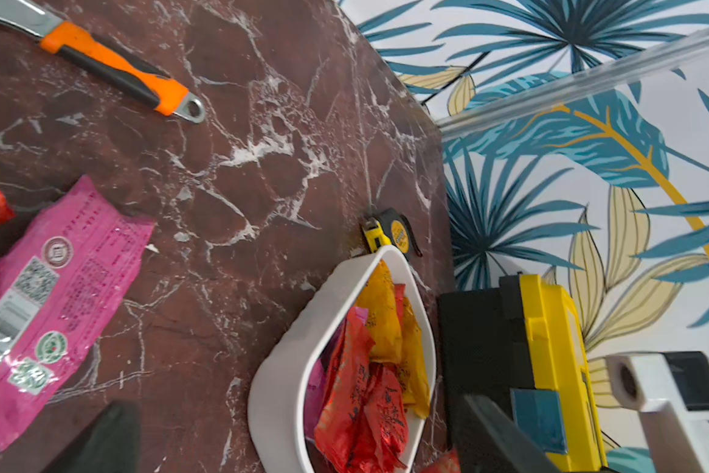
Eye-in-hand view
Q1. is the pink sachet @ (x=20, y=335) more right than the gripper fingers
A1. No.

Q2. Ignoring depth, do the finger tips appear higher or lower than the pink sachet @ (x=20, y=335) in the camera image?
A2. Lower.

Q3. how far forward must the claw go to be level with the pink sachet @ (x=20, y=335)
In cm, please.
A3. 7.8 cm.

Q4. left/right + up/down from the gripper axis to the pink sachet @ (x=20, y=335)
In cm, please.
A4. Left 12.9 cm / down 5.7 cm.

